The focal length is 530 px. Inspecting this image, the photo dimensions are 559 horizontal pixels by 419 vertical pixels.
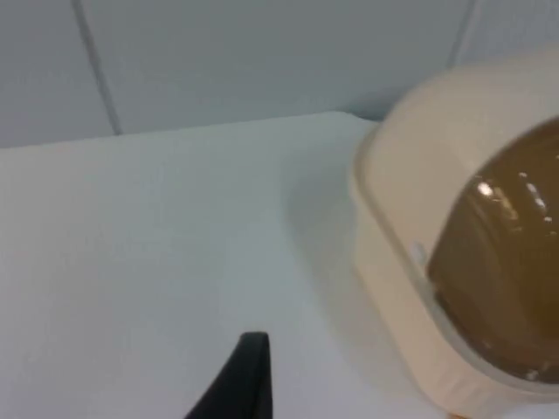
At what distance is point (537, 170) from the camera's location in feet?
1.06

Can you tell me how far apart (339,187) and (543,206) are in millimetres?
290

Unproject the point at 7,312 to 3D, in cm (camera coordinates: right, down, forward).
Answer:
(-25.6, 8.7, 50.3)

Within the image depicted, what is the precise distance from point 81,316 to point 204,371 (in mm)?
131

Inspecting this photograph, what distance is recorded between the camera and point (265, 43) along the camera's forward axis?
56.3 centimetres

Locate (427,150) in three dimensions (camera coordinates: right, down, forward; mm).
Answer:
(97, -46, 361)

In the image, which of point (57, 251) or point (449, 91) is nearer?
point (449, 91)

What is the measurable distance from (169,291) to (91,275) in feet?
0.27

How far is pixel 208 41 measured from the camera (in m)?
0.55

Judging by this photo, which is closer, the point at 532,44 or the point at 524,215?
the point at 524,215

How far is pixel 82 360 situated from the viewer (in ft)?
1.55

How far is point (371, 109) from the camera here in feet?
2.24

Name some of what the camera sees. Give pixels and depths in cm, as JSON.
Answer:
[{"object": "box", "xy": [410, 289], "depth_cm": 40.7}, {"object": "amber lid", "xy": [507, 271], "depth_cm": 33.0}]

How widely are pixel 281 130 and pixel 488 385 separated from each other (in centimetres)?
39.4

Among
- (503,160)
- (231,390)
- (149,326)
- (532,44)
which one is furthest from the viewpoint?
(532,44)

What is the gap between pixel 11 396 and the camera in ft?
1.49

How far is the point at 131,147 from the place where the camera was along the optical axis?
63.0 centimetres

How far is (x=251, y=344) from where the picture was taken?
0.11 m
